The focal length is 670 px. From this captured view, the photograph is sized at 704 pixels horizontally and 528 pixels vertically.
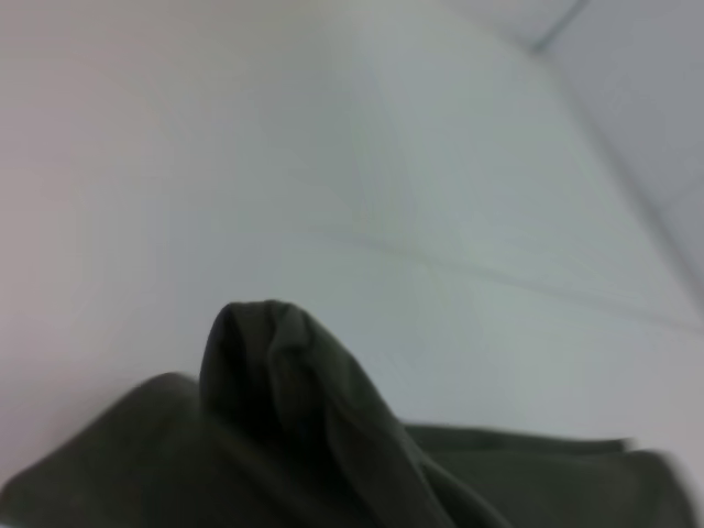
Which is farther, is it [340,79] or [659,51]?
[659,51]

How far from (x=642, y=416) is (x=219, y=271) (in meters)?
0.428

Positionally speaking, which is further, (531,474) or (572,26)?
(572,26)

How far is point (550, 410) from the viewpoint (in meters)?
0.518

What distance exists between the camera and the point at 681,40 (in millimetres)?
998

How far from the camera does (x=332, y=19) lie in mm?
753

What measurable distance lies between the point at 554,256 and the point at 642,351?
0.434ft

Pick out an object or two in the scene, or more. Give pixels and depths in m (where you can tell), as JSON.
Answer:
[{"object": "pale table", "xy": [440, 165], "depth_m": 0.686}, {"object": "shirt", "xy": [298, 385]}]

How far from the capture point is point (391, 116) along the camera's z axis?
0.687 m

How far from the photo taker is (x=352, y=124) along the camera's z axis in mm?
621

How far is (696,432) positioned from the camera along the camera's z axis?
0.661 m

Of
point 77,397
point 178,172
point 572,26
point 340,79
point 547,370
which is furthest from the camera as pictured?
point 572,26

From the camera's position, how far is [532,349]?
0.564 meters

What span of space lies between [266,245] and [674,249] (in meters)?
0.741

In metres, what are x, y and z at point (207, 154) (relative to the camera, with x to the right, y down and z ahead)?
(-0.093, -0.077, 0.456)

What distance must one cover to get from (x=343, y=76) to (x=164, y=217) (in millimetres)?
345

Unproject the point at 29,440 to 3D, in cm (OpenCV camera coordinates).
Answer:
(-12.4, 6.8, 26.7)

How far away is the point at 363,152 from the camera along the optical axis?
0.600m
